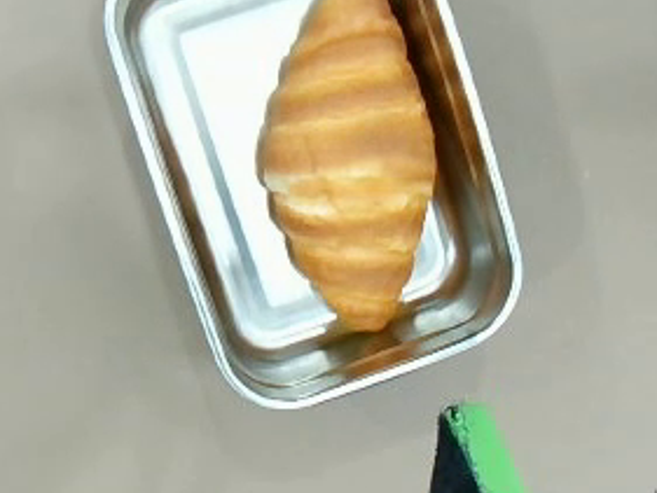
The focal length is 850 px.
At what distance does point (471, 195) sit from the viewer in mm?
364

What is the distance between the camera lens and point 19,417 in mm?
361

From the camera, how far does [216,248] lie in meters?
0.364

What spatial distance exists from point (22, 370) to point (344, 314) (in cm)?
14.5

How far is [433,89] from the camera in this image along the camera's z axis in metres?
0.351

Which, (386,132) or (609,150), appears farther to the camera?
(609,150)

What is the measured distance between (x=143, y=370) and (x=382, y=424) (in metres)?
0.115

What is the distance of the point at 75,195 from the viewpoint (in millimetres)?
350

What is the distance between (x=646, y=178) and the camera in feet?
1.324

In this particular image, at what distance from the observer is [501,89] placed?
0.381m

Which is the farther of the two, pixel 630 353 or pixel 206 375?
pixel 630 353

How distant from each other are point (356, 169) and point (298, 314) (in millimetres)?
82

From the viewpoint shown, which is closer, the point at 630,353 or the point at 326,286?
the point at 326,286

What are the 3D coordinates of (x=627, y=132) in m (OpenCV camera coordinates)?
(0.148, -0.054, 0.398)

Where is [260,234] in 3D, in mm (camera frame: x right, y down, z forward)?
(-29, -5, 368)

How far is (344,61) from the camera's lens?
329 millimetres

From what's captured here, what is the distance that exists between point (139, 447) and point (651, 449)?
268mm
